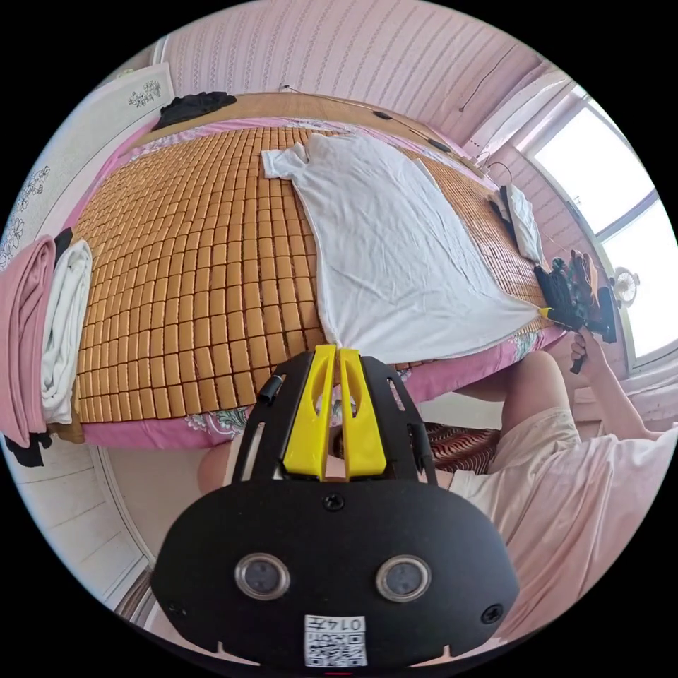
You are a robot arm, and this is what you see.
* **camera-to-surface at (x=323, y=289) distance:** 275 mm
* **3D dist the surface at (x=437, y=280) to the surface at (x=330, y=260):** 209 mm
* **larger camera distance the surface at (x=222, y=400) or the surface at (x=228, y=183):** the surface at (x=228, y=183)
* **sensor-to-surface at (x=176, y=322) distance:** 213 mm
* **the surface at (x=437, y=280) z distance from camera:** 345 mm
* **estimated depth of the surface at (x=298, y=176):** 327 mm
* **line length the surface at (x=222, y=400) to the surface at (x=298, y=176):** 444 mm
